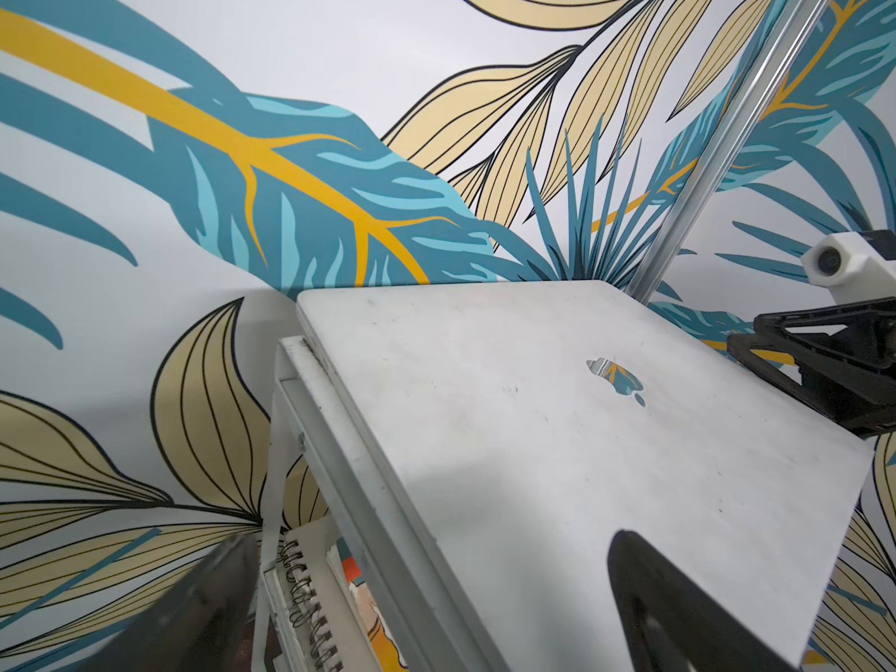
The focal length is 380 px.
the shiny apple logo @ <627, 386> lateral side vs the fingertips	right
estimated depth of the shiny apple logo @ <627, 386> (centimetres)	22.1
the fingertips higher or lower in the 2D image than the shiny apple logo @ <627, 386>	lower
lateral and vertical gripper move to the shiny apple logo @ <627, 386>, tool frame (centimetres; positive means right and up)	(11.6, -3.7)
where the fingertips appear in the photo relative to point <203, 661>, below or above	above
